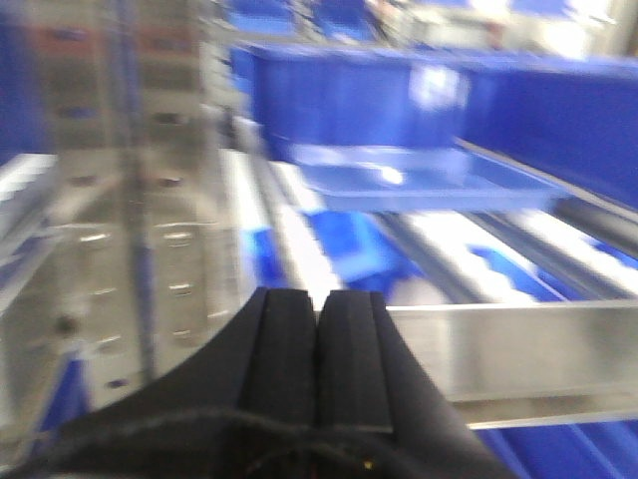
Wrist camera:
estimated depth of point column 166, row 144: 14 in
dist point column 112, row 116 to point column 159, row 317: 7 in
Euclidean point column 558, row 272–point column 166, row 144: 17 in
depth reading for point column 558, row 272: 21 in
depth at point column 79, row 326: 16 in
